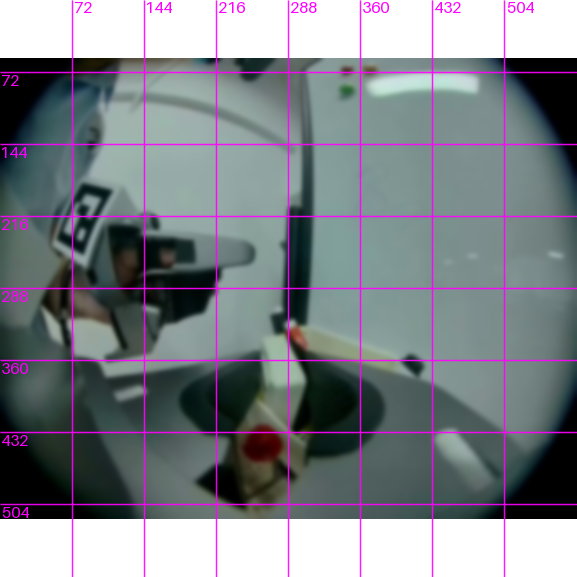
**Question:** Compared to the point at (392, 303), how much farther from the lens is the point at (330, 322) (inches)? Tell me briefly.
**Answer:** Depth difference is 1.8 in.

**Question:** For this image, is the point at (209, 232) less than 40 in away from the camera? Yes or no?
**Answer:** Yes

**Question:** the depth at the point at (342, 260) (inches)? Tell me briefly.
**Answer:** 5.6 in.

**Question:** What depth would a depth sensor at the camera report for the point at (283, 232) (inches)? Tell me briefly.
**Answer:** It's roughly 36.8 in from the lens.

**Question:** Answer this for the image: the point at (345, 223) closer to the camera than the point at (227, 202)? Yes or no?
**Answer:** Yes

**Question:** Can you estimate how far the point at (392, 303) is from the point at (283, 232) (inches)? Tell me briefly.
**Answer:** I'd say 36.6 in.

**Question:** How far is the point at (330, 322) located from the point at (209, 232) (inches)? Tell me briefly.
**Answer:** Best guess: 29.3 in.

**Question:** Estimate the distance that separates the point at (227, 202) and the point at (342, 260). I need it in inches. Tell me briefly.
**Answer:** I'd say 31.6 in.

